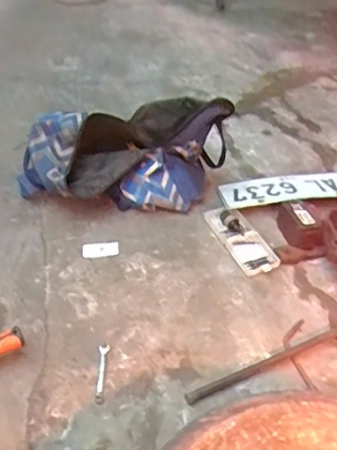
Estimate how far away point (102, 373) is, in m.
0.985
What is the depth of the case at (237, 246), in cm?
126.5
